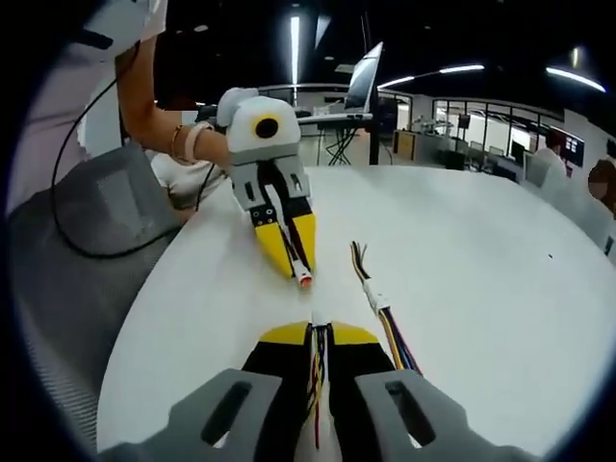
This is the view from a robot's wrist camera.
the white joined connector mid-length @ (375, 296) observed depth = 15.6 cm
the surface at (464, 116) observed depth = 285.0 cm
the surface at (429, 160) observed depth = 394.4 cm
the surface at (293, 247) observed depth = 19.0 cm
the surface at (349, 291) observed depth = 16.8 cm
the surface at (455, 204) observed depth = 32.6 cm
